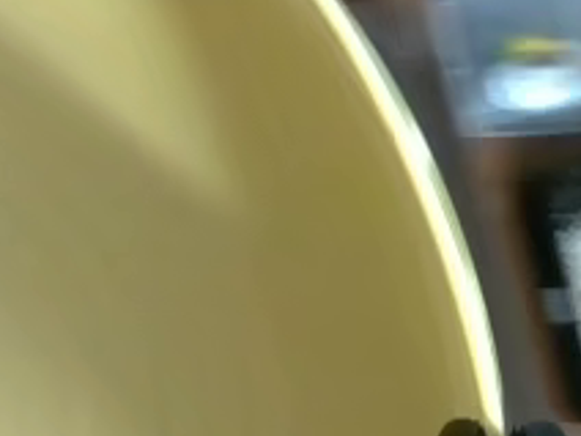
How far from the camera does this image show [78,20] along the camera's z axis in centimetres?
12.3

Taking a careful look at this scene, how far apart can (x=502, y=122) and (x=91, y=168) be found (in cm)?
48.5

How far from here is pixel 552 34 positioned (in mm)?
628

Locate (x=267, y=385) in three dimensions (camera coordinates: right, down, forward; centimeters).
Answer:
(-0.2, 2.1, 12.1)

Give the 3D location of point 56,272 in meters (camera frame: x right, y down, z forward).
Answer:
(-0.030, 0.007, 0.129)

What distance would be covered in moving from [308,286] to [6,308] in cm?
4.3

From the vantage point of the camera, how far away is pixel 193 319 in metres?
0.124

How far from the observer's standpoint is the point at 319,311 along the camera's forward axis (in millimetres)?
116

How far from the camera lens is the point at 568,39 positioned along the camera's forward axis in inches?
25.12

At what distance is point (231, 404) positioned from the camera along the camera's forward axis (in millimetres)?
123

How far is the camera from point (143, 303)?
0.413 ft

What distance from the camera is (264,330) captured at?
12.0cm

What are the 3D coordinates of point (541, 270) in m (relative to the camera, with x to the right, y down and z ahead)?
(0.171, 0.036, 0.593)

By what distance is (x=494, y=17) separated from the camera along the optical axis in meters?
0.592

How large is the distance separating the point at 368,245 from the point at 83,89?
44 millimetres
